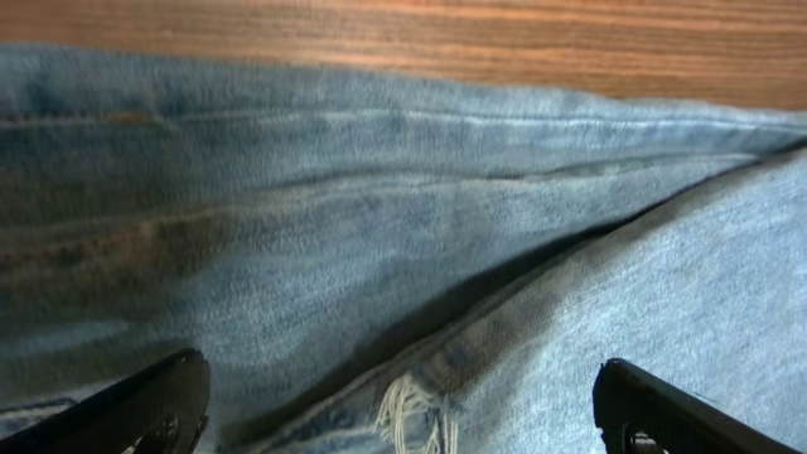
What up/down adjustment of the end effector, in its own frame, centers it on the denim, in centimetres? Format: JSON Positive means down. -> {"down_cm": -1.2}
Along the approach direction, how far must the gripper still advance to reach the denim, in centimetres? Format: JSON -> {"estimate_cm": 4.2}
